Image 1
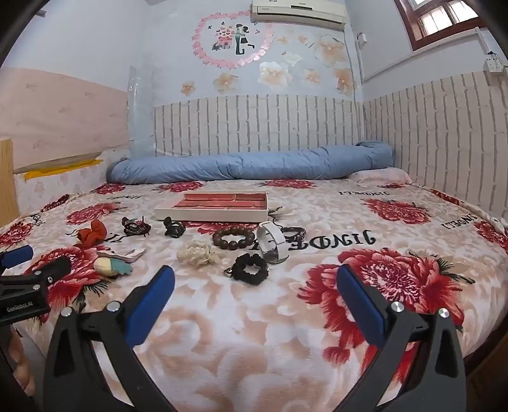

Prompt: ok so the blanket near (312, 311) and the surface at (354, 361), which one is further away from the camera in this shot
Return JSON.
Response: {"estimate": "blanket near (312, 311)"}

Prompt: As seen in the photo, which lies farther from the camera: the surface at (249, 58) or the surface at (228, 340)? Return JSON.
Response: {"estimate": "surface at (249, 58)"}

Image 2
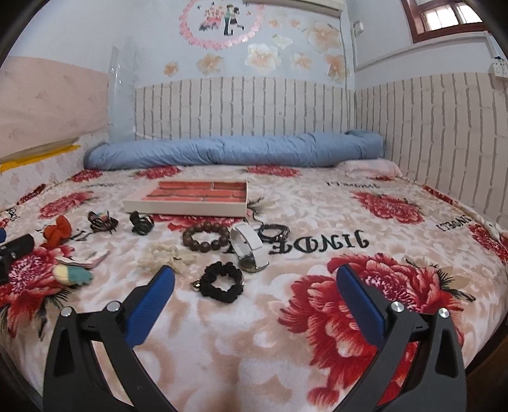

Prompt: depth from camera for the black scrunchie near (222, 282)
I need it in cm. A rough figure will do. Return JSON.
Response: {"estimate_cm": 25}

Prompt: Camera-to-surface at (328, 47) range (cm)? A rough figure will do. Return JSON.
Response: {"estimate_cm": 115}

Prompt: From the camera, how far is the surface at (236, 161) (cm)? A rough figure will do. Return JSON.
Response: {"estimate_cm": 105}

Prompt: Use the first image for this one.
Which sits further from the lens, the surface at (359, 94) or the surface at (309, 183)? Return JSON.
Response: {"estimate": "surface at (359, 94)"}

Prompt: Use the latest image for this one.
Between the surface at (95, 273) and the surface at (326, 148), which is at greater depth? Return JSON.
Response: {"estimate": "surface at (326, 148)"}

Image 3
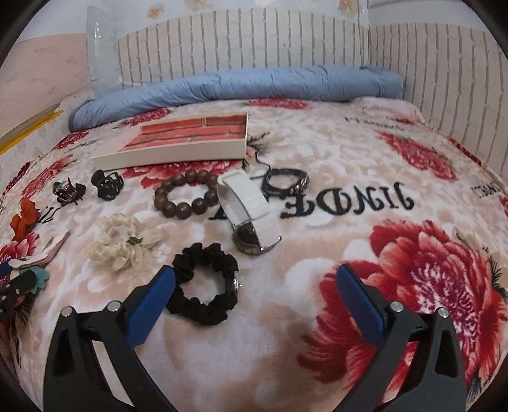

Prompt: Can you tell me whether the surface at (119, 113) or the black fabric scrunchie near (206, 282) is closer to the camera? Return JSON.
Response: {"estimate": "black fabric scrunchie near (206, 282)"}

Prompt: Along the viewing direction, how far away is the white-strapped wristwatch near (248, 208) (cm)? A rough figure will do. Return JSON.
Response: {"estimate_cm": 16}

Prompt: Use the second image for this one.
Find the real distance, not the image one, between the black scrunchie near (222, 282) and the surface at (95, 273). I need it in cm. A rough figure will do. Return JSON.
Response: {"estimate_cm": 21}

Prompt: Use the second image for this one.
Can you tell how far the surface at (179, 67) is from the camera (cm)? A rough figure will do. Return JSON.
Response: {"estimate_cm": 116}

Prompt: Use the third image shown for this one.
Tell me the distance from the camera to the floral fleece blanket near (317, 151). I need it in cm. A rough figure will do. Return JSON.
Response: {"estimate_cm": 34}

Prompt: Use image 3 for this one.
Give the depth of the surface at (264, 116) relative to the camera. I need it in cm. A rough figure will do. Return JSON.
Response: {"estimate_cm": 54}

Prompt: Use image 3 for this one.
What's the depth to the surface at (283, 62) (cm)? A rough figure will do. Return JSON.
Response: {"estimate_cm": 104}

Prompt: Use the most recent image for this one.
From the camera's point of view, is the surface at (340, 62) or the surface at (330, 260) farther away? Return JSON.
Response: {"estimate": "surface at (340, 62)"}

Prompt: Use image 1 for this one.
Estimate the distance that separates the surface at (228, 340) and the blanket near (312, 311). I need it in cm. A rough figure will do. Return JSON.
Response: {"estimate_cm": 10}

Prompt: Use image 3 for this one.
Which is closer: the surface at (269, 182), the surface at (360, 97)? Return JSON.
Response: {"estimate": "surface at (269, 182)"}

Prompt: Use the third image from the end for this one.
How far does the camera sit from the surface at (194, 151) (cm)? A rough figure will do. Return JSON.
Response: {"estimate_cm": 153}

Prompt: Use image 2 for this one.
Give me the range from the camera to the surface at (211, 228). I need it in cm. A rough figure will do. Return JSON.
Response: {"estimate_cm": 39}

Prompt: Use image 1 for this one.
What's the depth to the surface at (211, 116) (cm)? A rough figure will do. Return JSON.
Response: {"estimate_cm": 144}

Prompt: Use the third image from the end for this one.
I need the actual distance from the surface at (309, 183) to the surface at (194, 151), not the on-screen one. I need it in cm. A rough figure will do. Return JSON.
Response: {"estimate_cm": 100}

